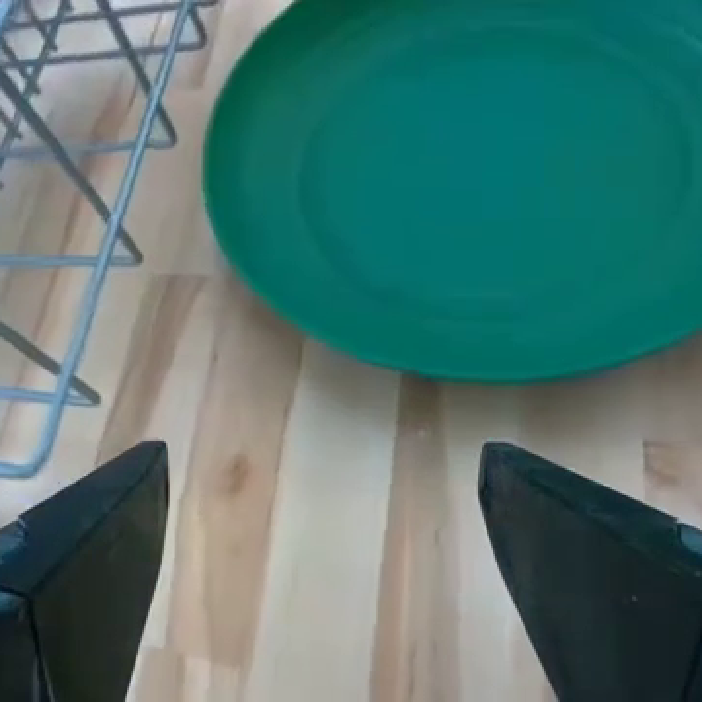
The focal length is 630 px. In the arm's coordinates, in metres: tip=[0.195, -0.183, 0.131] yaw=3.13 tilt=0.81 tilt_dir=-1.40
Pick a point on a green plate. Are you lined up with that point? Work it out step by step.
Green plate: at (521, 182)
Going straight down, the gripper lands at: (370, 571)
Gap right in the picture ≈ 0.081 m
Gap up in the picture ≈ 0.165 m
Picture right, in the arm's axes = (cos(yaw), sin(yaw)) = (cos(3.13), sin(3.13)) = (-1.000, 0.012)
Picture up, in the arm's axes = (-sin(yaw), cos(yaw)) = (-0.012, -1.000)
Move = gap right * picture right + gap up * picture up = 0.081 * (-1.000, 0.012) + 0.165 * (-0.012, -1.000) = (-0.083, -0.164) m
New position = tip + move = (0.195, -0.183) + (-0.083, -0.164) = (0.112, -0.347) m
Length of the move = sqrt((-0.083)^2 + (-0.164)^2) = 0.184 m
Lined up (within 0.02 m)? 0.184 >= 0.02, so no
